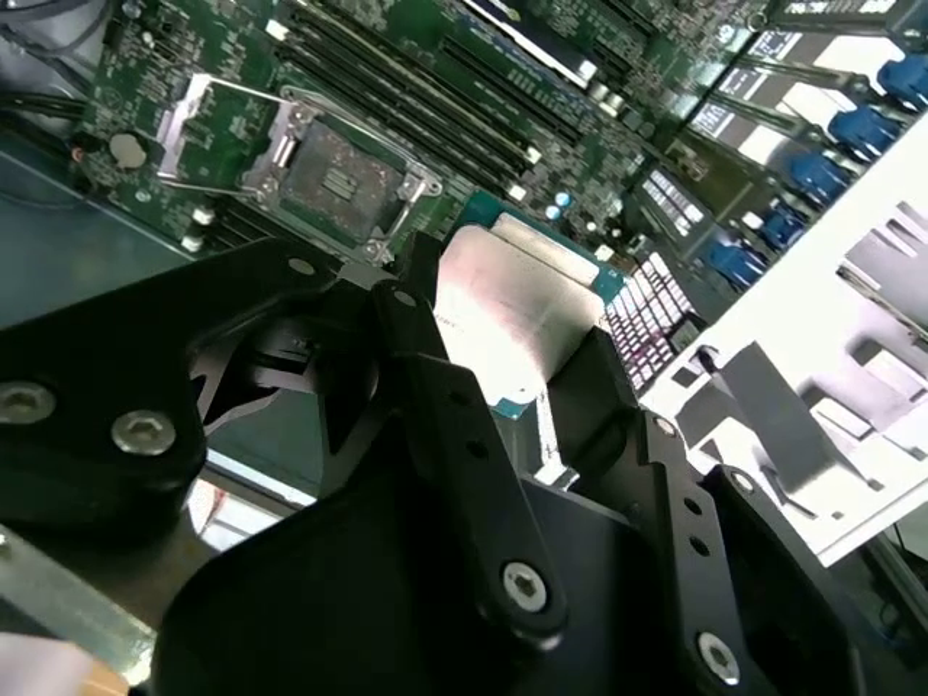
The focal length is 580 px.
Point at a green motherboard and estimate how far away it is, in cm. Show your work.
Pixel: (340, 123)
Edge pixels: (79, 131), (670, 131)
Apparent span = 670 − 79 = 591 px
Real span ≈ 34.0 cm
Distance = focal length × real span / apparent span = 580 × 34.0 / 591 = 33.4 cm
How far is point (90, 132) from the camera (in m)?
0.332
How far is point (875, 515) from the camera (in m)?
0.482
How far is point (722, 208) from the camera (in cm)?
23.2
